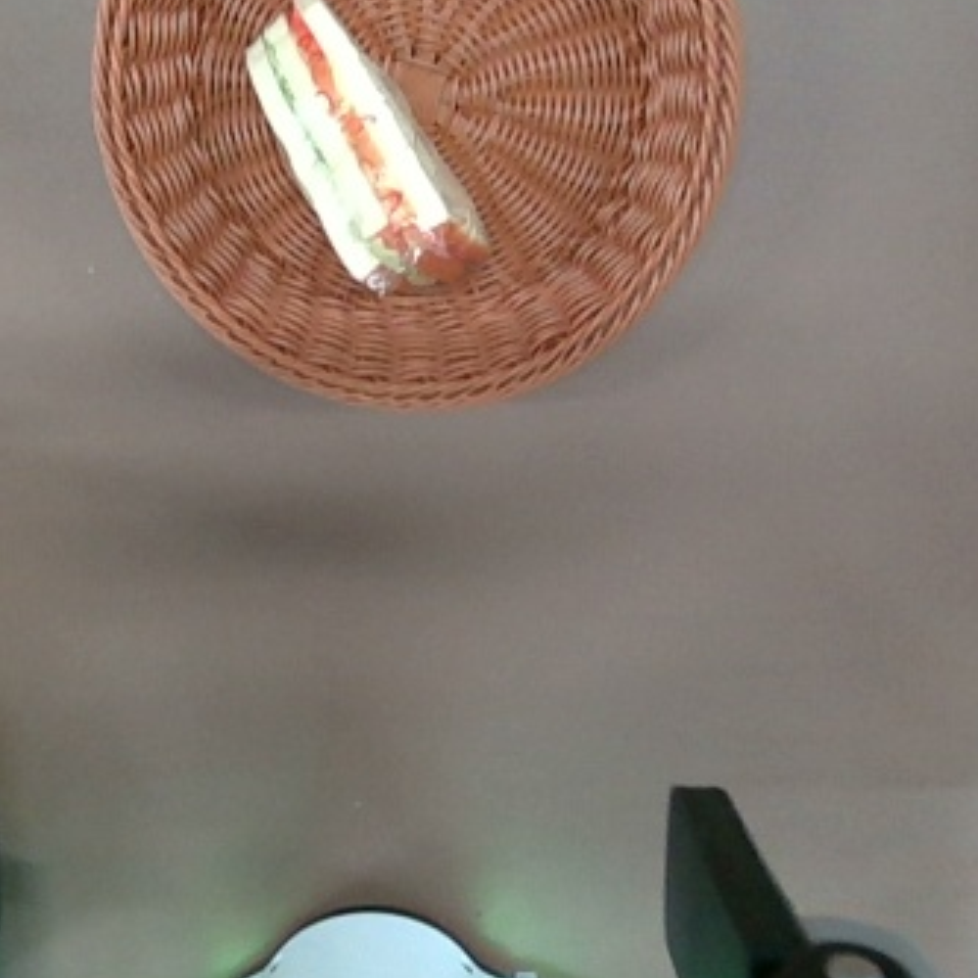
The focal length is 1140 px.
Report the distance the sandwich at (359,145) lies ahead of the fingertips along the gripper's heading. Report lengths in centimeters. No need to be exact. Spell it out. thirty-four centimetres
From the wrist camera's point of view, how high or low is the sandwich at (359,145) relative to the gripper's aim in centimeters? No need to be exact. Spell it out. twelve centimetres up
